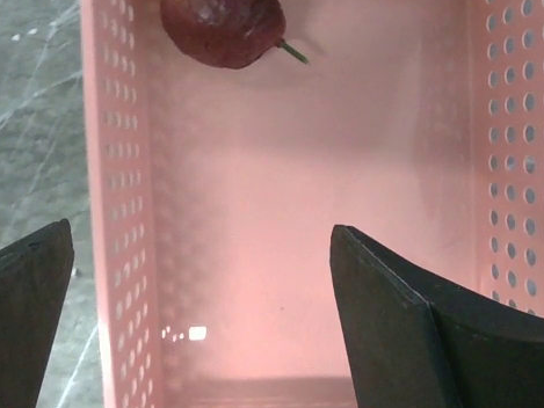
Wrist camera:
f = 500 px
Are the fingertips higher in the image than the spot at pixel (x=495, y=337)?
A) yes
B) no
A) yes
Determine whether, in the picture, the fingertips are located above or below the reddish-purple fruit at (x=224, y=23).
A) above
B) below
B) below
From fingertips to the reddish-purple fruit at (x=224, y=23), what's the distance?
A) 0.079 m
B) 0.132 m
B) 0.132 m
